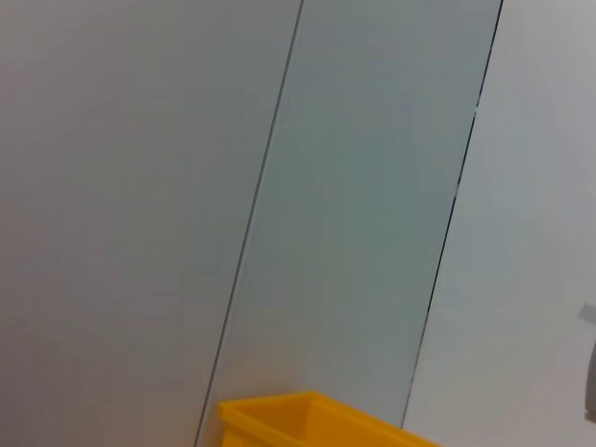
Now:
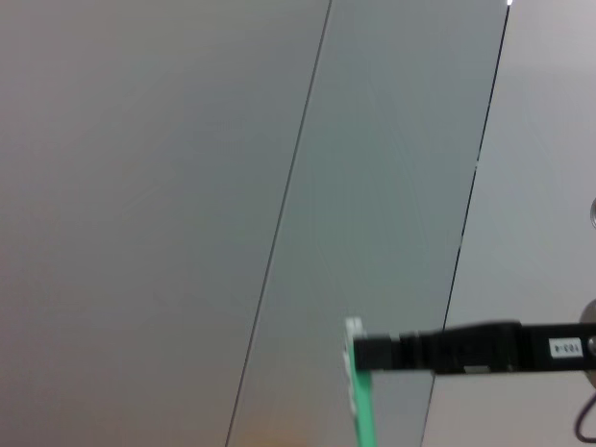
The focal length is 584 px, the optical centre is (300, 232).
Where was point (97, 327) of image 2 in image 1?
[65, 258]
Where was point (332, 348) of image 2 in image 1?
[321, 287]
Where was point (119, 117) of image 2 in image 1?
[83, 25]
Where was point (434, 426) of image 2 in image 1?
[424, 367]
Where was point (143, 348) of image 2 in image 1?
[118, 282]
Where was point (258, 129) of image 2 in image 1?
[242, 47]
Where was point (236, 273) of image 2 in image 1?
[220, 206]
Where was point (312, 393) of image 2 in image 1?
[301, 333]
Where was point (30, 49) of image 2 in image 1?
out of view
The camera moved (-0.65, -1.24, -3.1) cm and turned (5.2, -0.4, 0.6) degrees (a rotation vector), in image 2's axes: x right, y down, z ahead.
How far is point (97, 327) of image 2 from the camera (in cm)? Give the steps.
Same point in image 1: (65, 258)
Lens distortion: small
Without the rotation = (65, 258) rotated by (-5.2, 0.4, -0.6) degrees = (68, 314)
Disparity in x = 68 − 97 = -29 px
Pixels from centre = 68 − 300 = -232 px
Depth = (focal length × move right − pixels from centre × move ahead) ÷ disparity = (584 × (-0.65) − (-232) × (-3.1)) ÷ (-29) = (-379.6 − 719.2) ÷ (-29) = -1098.8 ÷ (-29) = 37.9 cm
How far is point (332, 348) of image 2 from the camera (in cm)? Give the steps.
Same point in image 1: (321, 287)
Lens distortion: small
Without the rotation = (321, 287) rotated by (-5.2, 0.4, -0.6) degrees = (326, 341)
Disparity in y = 341 − 348 = -7 px, too small to triangulate
Depth by eye ≈ 59.6 cm
